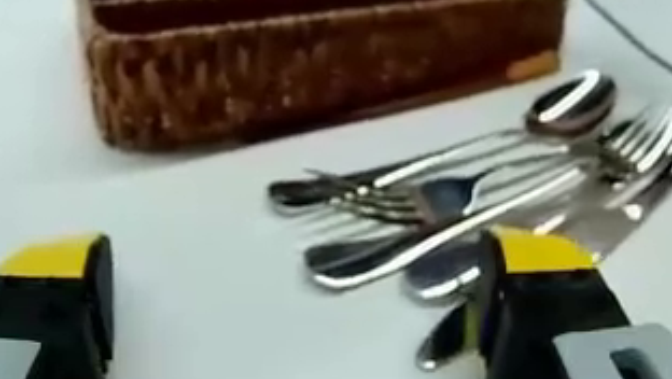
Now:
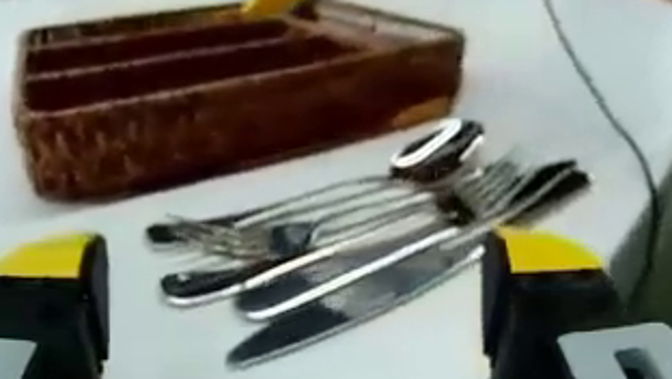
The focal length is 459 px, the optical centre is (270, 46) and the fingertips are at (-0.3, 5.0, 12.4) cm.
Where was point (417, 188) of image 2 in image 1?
[560, 144]
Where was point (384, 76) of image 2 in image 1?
[498, 22]
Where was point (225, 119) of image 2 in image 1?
[347, 55]
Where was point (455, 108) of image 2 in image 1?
[563, 64]
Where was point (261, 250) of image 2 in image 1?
[421, 213]
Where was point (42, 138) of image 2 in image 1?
[125, 70]
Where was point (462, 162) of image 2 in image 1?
[601, 118]
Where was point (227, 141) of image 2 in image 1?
[347, 82]
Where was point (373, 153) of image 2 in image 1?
[500, 106]
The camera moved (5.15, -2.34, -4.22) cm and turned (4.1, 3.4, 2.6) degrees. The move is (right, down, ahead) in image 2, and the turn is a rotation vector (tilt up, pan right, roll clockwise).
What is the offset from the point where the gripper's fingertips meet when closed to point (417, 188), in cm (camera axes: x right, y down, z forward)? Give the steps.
Same point in image 1: (560, 144)
Lens distortion: too large to triangulate
Depth ~ 23.7 cm
Right of the camera ~ 8.1 cm
Down from the camera ~ 7.9 cm
From the fingertips = (right, down, depth) - fingertips = (8.1, 7.9, 23.7) - (-0.3, 5.0, 12.4) = (8.4, 2.9, 11.3) cm
Between the fingers? no
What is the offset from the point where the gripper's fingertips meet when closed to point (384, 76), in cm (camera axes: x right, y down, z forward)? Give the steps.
Same point in image 1: (498, 22)
Lens distortion: too large to triangulate
Depth ~ 32.1 cm
Right of the camera ~ 8.2 cm
Down from the camera ~ 2.1 cm
From the fingertips = (right, down, depth) - fingertips = (8.2, 2.1, 32.1) - (-0.3, 5.0, 12.4) = (8.5, -2.9, 19.7) cm
Between the fingers? no
